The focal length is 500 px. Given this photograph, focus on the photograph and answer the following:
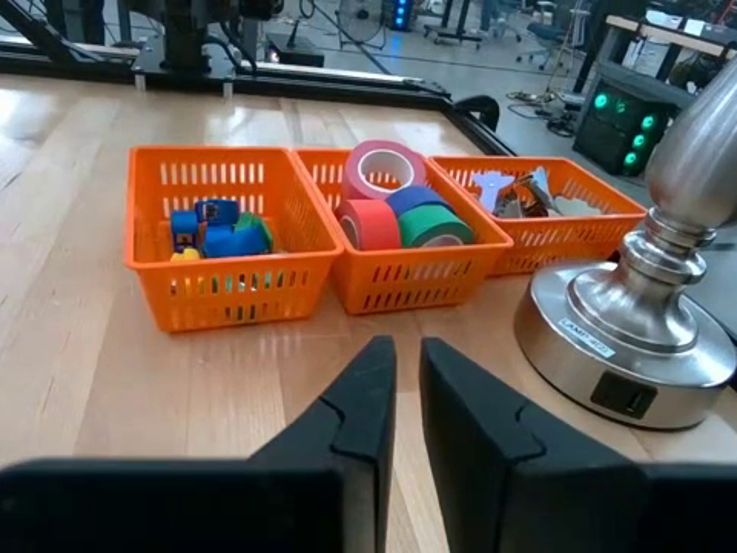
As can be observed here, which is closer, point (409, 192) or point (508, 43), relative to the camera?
point (409, 192)

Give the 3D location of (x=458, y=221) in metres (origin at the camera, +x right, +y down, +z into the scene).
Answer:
(0.056, -0.034, 0.313)

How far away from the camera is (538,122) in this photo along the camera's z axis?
13.032 ft

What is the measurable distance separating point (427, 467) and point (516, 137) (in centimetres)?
367.6

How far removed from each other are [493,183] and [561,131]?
3.79 m

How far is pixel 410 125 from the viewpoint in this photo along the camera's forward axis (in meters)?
0.67

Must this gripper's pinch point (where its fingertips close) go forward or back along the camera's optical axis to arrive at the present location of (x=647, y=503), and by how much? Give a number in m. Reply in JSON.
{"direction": "back", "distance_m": 0.073}

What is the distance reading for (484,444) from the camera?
6.8cm

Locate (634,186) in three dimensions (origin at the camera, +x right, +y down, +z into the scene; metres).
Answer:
(1.685, -0.568, 3.142)

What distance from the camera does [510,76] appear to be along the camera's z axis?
15.008 ft

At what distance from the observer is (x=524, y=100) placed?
4130mm

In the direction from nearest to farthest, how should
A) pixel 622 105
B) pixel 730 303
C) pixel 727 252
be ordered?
pixel 730 303 → pixel 727 252 → pixel 622 105

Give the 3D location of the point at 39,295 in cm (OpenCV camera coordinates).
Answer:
(-19.4, 1.1, 29.0)

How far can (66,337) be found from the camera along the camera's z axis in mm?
267

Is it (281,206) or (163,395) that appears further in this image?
(281,206)

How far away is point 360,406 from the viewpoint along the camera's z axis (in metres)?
0.07

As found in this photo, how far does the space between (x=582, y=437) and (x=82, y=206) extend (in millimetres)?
405

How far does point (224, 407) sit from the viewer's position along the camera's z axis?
0.811 ft

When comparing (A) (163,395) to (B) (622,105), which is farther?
(B) (622,105)

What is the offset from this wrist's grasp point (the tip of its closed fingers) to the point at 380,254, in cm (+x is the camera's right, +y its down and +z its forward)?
(-0.3, -3.1, 17.4)

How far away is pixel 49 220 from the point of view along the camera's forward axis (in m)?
0.35

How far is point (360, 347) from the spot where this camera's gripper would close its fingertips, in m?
0.19

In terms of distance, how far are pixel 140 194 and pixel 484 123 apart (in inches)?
19.23

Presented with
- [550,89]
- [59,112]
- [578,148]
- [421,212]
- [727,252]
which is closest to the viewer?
[421,212]

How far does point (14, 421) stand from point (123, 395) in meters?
0.04

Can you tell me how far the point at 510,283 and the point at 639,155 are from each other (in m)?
3.37

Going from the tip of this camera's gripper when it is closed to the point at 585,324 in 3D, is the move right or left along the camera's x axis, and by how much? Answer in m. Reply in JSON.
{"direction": "right", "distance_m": 0.119}
